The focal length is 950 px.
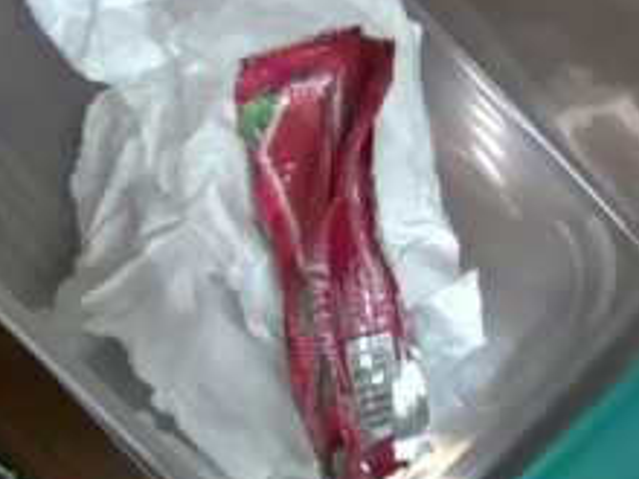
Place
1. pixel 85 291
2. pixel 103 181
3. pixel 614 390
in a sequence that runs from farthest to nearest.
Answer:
pixel 614 390, pixel 103 181, pixel 85 291

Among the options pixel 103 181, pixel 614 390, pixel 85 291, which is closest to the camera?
pixel 85 291

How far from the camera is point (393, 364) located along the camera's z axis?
0.281 m

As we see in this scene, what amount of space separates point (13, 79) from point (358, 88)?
11.8 cm

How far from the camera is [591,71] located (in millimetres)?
331

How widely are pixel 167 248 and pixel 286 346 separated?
45 millimetres

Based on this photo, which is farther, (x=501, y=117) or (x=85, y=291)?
(x=501, y=117)

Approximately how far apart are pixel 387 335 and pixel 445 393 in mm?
56

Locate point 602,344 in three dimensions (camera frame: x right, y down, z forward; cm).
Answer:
(10.0, 3.8, 35.0)

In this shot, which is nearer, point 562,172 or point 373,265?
point 373,265

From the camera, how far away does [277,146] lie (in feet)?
0.922

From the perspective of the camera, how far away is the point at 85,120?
1.003 ft

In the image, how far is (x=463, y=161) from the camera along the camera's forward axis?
1.141ft

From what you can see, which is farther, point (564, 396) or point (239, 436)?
point (564, 396)

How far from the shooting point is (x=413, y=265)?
0.990 feet

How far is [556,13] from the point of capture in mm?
325

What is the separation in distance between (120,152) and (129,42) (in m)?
0.038

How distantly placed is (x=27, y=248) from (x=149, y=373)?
0.074 metres

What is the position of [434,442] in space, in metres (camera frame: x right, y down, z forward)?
(0.039, 0.072, 0.332)

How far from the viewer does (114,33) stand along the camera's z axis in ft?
1.002

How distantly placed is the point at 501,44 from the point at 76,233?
0.529 feet

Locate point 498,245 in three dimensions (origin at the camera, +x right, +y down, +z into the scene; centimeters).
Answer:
(6.2, 0.3, 34.7)

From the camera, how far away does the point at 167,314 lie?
0.874 feet
